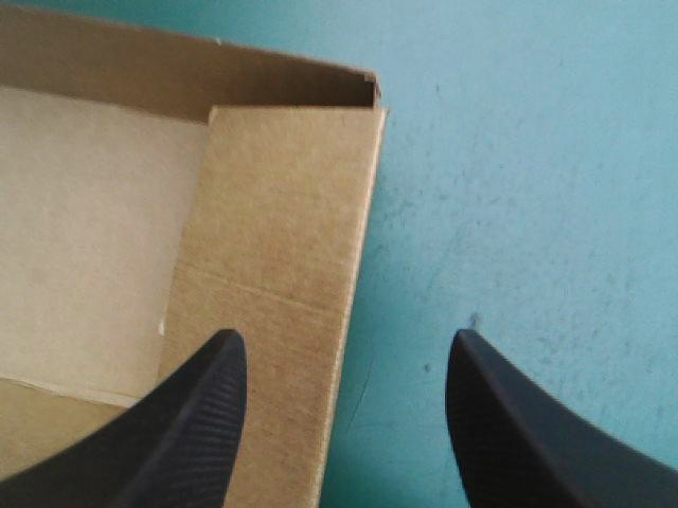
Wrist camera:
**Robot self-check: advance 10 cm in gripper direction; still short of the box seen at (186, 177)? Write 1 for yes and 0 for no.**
1

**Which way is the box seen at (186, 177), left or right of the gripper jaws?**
left

